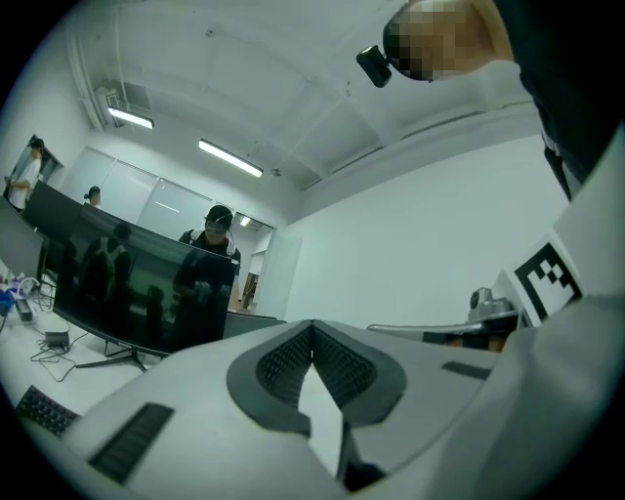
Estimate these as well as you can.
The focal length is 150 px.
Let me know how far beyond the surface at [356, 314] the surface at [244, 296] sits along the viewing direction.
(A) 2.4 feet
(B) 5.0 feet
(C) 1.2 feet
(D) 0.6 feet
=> B
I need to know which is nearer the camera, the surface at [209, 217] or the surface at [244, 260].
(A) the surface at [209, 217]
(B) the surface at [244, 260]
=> A
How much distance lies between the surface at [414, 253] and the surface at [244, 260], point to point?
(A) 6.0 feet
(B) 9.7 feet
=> B
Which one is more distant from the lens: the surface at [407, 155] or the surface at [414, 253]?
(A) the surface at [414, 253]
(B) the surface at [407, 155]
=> B
